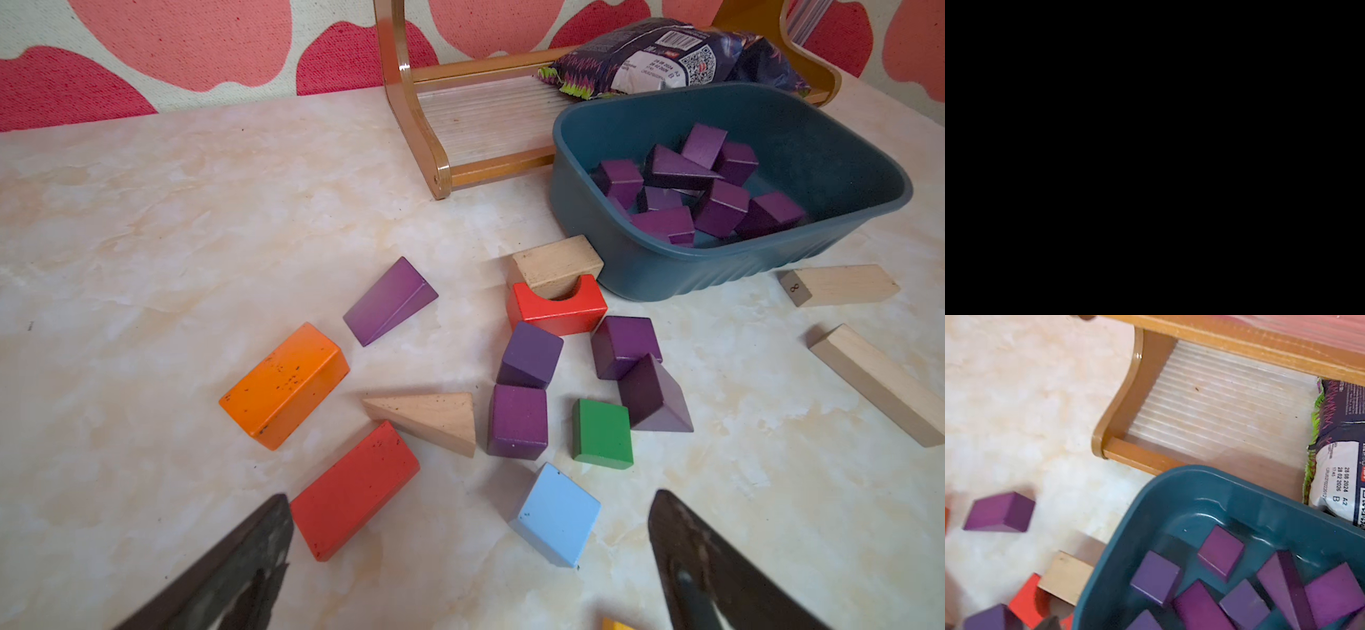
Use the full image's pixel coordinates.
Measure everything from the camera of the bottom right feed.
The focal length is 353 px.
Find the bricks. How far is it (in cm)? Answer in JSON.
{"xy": [1334, 595], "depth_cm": 26.7}
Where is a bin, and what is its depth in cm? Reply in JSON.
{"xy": [1191, 474], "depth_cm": 28.8}
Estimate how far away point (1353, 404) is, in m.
0.328
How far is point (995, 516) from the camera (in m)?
0.324
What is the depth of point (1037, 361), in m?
0.450
